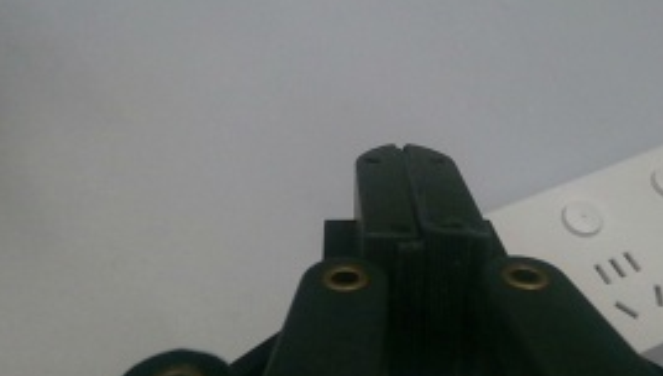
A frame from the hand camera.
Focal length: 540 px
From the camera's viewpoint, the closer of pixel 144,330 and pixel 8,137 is pixel 144,330.
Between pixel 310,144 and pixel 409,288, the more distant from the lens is pixel 310,144.
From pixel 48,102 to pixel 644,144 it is 31.8 cm.
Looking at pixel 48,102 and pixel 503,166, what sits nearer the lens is pixel 503,166.
